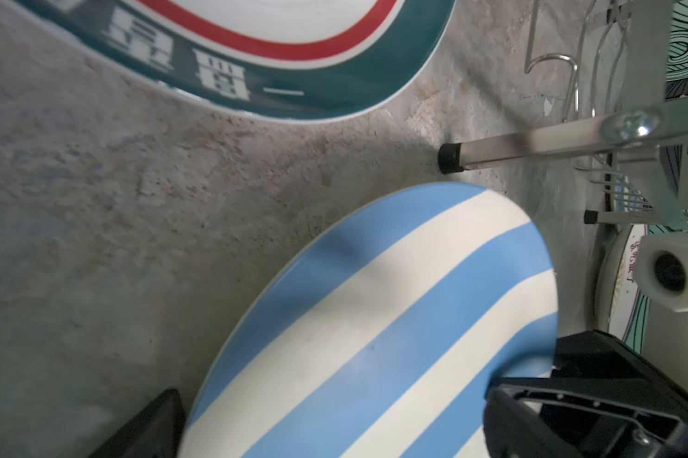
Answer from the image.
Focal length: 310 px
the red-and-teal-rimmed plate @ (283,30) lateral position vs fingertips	Left 1.6 centimeters.
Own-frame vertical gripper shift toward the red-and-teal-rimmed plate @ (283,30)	Up.
